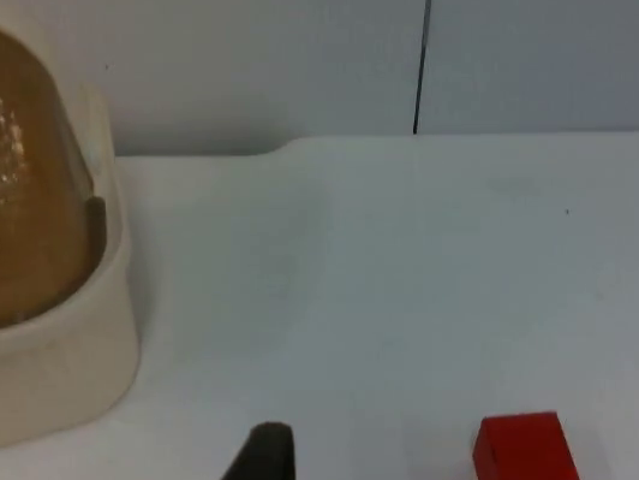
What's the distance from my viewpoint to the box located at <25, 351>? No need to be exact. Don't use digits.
forty-four centimetres
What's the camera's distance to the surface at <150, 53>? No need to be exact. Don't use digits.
sixty-nine centimetres
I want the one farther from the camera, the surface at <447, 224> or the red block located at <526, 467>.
the surface at <447, 224>
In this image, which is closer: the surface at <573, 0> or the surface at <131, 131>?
the surface at <573, 0>
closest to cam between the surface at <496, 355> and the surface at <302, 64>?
the surface at <496, 355>
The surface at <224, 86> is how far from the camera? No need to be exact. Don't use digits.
seventy-two centimetres
